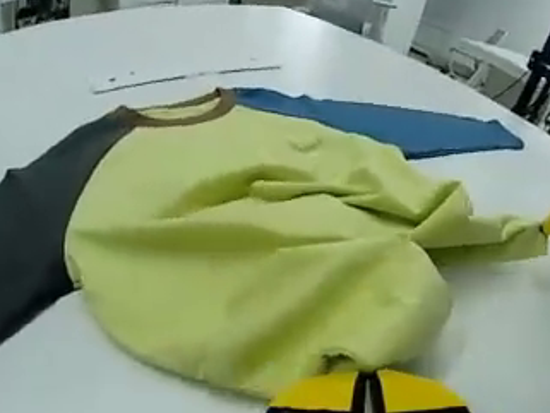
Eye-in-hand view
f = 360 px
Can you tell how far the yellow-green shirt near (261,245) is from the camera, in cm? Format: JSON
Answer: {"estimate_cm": 19.5}
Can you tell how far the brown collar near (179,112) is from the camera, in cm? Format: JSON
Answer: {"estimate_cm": 36.1}
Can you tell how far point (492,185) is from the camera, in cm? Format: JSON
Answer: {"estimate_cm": 35.0}
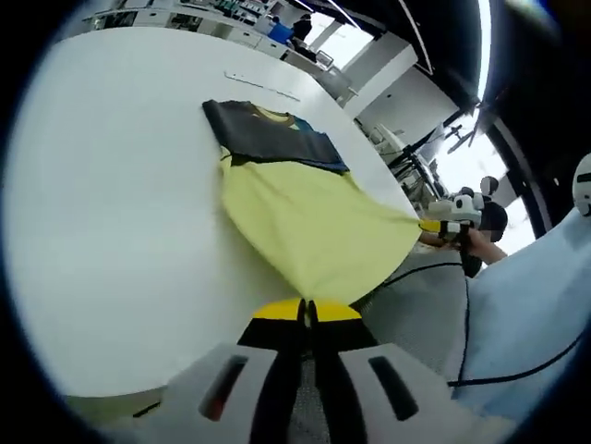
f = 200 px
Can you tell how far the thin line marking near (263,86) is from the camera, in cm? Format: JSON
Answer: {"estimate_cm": 49.6}
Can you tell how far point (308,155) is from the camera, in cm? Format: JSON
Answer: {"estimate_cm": 39.5}
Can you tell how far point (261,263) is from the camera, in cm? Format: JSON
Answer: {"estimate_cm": 21.8}
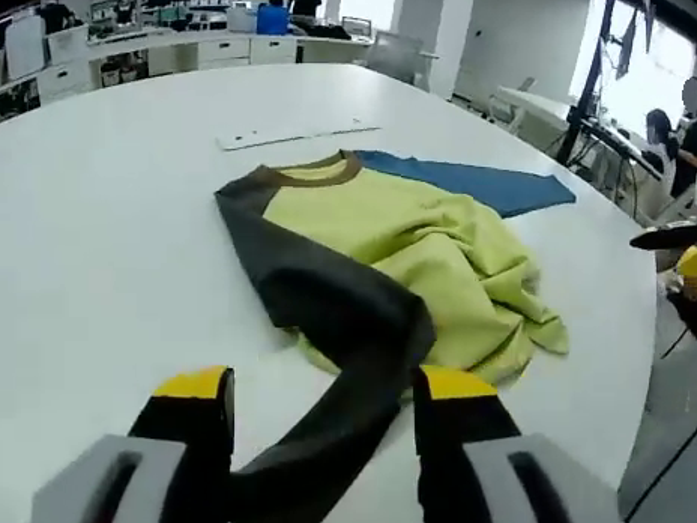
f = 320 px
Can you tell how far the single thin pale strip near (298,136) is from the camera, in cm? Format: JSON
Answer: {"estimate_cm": 44.7}
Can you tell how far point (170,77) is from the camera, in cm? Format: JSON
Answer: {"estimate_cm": 67.2}
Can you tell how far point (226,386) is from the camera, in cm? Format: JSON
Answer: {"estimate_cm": 9.3}
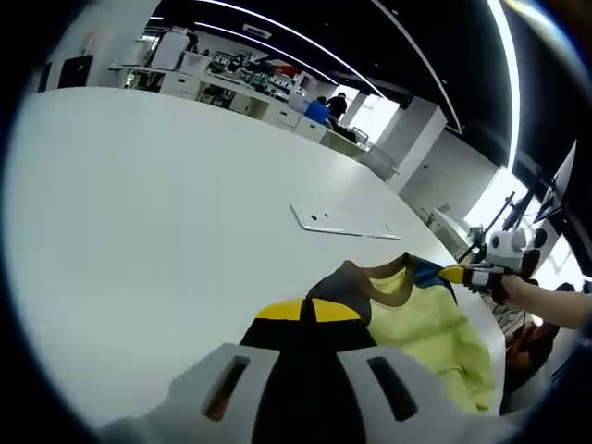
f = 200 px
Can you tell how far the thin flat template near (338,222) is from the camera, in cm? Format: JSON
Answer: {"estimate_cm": 32.7}
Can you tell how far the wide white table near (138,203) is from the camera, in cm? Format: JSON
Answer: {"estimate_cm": 14.7}
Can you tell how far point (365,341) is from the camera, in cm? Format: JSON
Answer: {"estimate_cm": 7.0}
